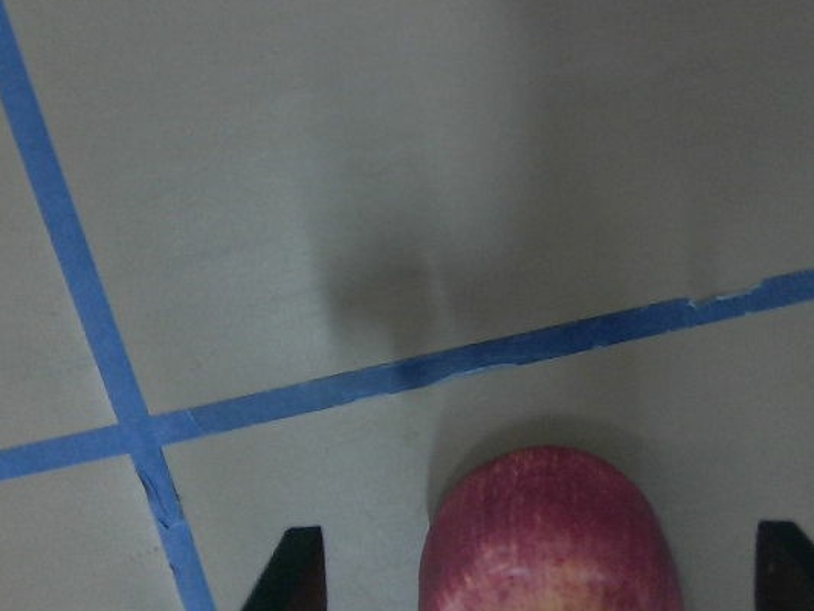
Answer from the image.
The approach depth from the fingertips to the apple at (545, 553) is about 1.4 centimeters.
